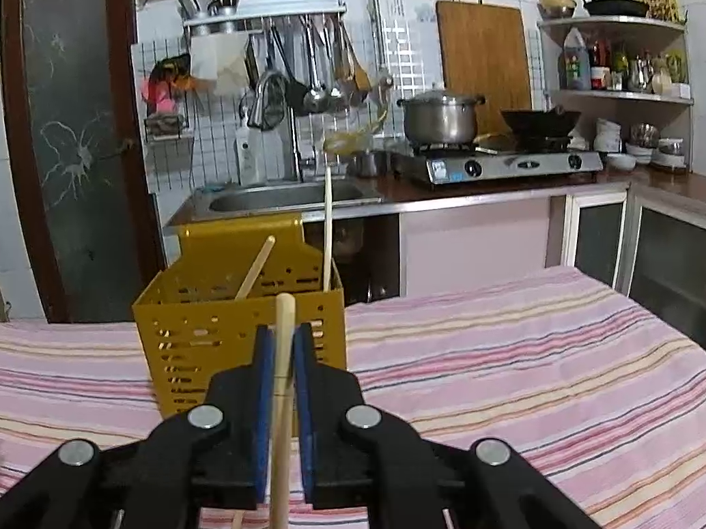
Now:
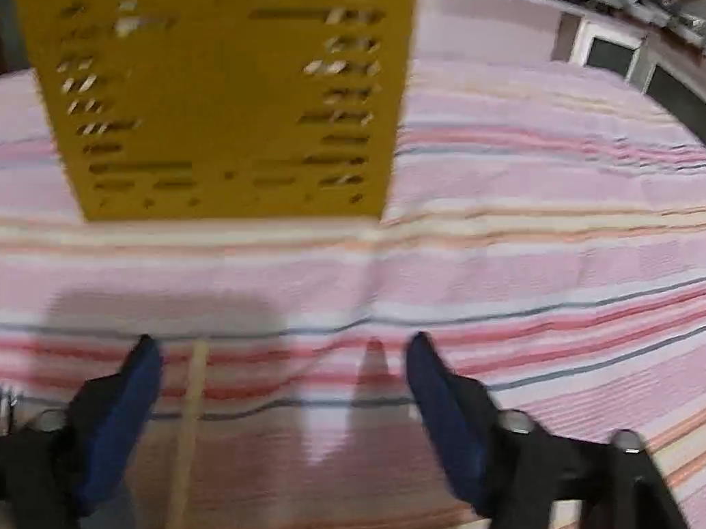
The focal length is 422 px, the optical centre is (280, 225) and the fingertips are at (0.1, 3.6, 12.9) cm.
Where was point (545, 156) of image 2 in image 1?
[474, 371]
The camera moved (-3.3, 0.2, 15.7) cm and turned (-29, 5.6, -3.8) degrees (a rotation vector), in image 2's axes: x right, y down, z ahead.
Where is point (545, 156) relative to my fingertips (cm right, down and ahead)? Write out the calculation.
Match in image 1: (474, 371)
Lens distortion: too large to triangulate
Estimated depth ≈ 23.4 cm
Right of the camera ≈ 17.4 cm
Down from the camera ≈ -4.5 cm
From the fingertips = (right, down, depth) − fingertips = (17.4, -4.5, 23.4) − (0.1, 3.6, 12.9) = (17.3, -8.1, 10.5) cm
Between the fingers? no
